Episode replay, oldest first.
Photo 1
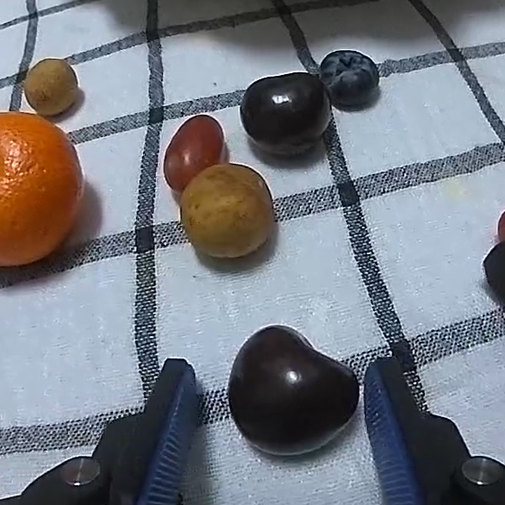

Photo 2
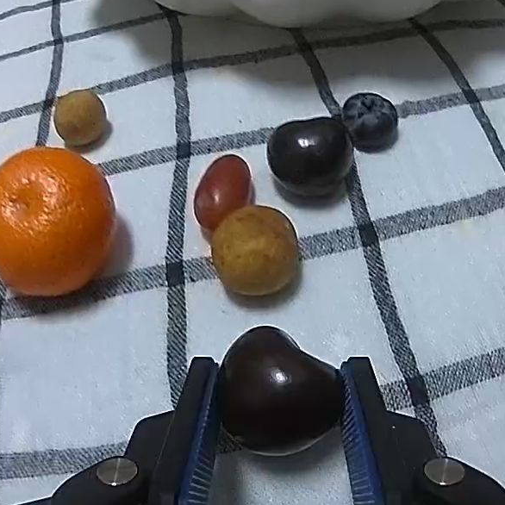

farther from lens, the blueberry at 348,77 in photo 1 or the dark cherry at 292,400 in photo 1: the blueberry
